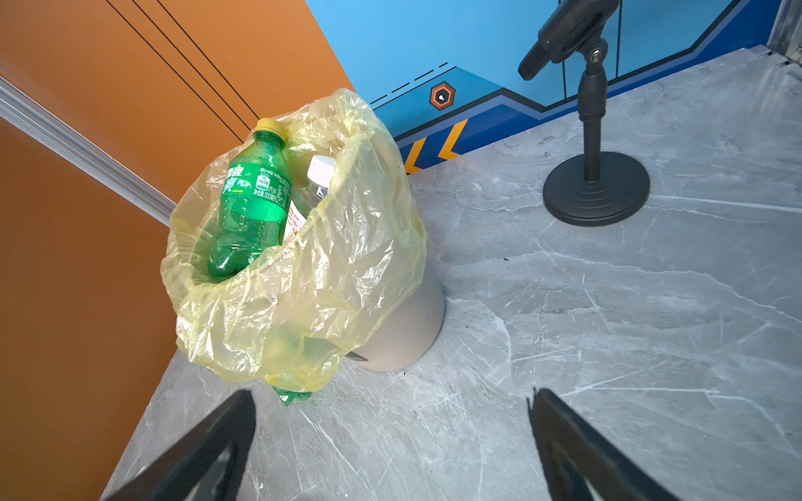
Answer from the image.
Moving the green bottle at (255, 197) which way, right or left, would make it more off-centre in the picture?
Left.
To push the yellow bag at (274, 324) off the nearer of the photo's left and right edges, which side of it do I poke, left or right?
Right.
